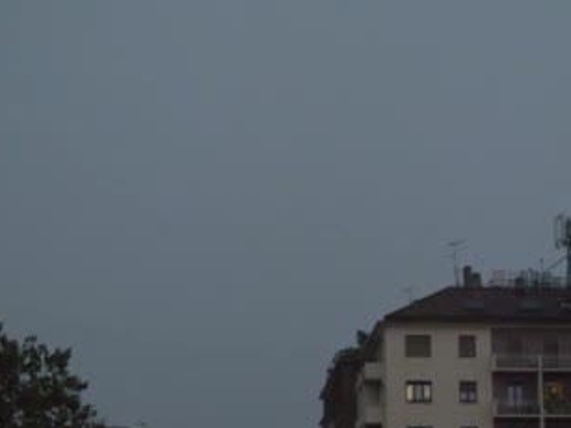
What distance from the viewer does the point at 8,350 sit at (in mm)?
79056

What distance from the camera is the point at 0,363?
257ft

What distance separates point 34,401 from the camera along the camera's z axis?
78030 mm

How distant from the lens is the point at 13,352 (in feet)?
259
